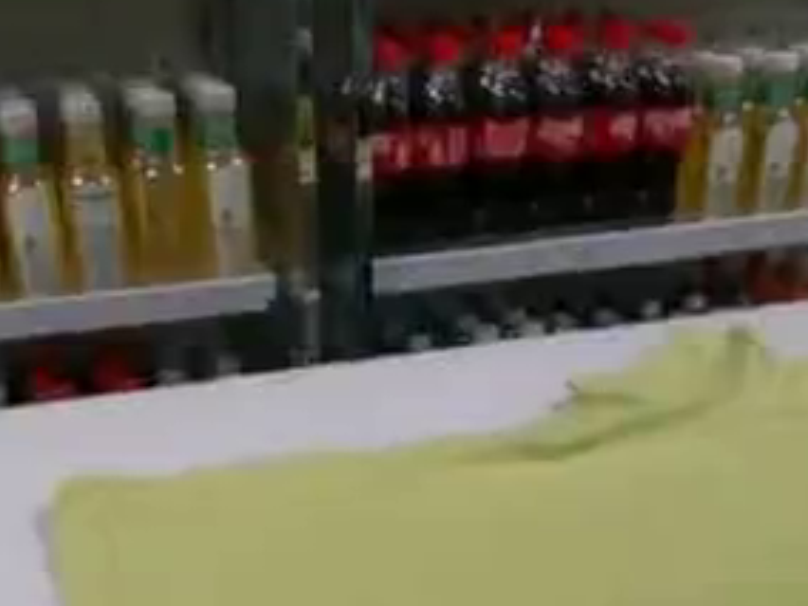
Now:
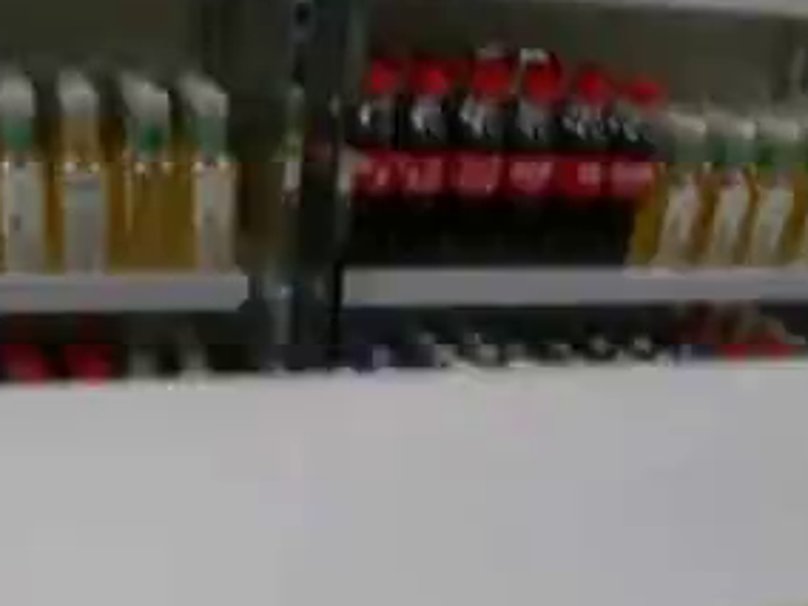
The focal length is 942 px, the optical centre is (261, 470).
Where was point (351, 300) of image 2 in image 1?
[383, 287]
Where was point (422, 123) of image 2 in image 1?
[439, 94]
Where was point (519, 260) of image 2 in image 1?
[556, 226]
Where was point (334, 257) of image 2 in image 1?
[361, 246]
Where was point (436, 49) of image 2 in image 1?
[446, 15]
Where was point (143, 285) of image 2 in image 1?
[166, 295]
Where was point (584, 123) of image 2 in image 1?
[612, 73]
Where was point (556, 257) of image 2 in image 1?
[595, 219]
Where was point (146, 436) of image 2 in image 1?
[170, 447]
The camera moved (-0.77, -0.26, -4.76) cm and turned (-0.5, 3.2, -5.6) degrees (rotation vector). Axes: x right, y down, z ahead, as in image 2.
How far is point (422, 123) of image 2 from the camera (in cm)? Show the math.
In image 1: (439, 94)
Lens distortion: small
With the camera's turn undone = (439, 94) rotated by (0.5, -3.2, 5.6) degrees = (421, 105)
Parallax in y = 105 - 123 = -18 px
Pixels from centre = 105 - 470 = -365 px
Depth = (focal length * move down - pixels from centre * move ahead) / parallax = (942 * (-0.26) - (-365) * (-4.76)) / (-18) = (-244.92 - 1737.4) / (-18) = -1982.32 / (-18) = 110.1 cm
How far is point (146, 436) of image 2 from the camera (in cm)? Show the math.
In image 1: (170, 447)
Lens distortion: small
With the camera's turn undone = (170, 447) rotated by (0.5, -3.2, 5.6) degrees = (120, 427)
Parallax in x = 120 - 146 = -26 px
Pixels from centre = 120 - 261 = -141 px
Depth = (focal length * move right - pixels from centre * move ahead) / parallax = (942 * (-0.77) - (-141) * (-4.76)) / (-26) = (-725.34 - 671.16) / (-26) = -1396.5 / (-26) = 53.7 cm
